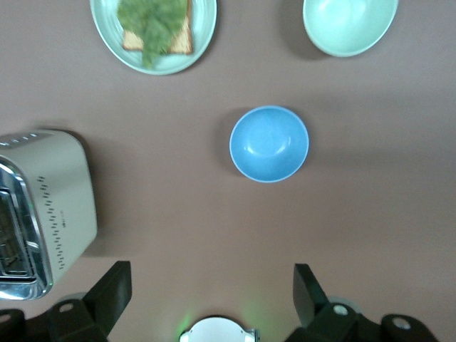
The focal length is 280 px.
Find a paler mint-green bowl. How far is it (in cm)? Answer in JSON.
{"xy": [343, 28], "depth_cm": 44.6}
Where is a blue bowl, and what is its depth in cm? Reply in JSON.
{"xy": [269, 137], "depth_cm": 51.5}
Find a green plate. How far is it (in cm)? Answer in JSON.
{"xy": [167, 64], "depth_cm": 47.5}
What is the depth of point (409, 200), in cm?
56.0
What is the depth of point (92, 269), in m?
0.642
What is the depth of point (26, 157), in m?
0.399
